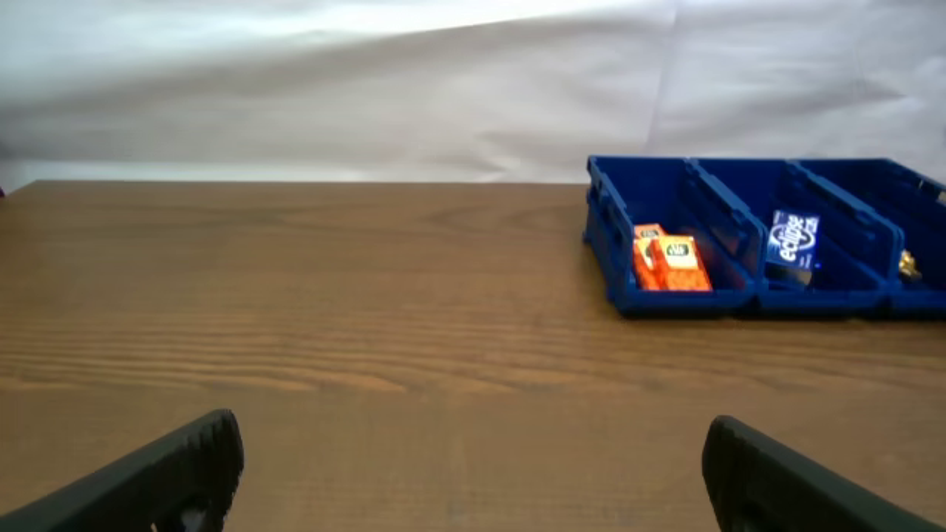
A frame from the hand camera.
Kindly provide the distance between the white sheet at (172, 89) and the orange box at (677, 263). Answer in millimetres. No need to be exact.
Answer:
560
Any idea how wide the orange box at (677, 263) is (millimetres)? No need to be exact.
Answer:
37
Which of the orange box at (677, 263) or the white sheet is the shorter distance from the camera?
Answer:
orange box
